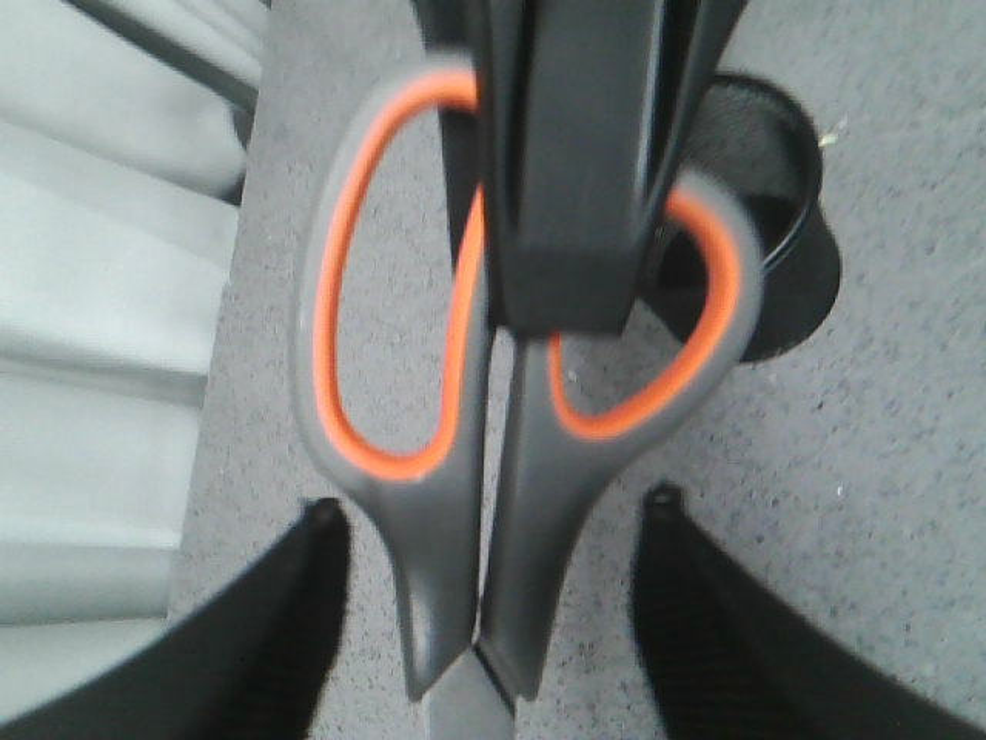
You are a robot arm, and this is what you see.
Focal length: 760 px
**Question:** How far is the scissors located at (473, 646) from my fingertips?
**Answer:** 13 millimeters

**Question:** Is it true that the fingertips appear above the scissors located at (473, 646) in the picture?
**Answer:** yes

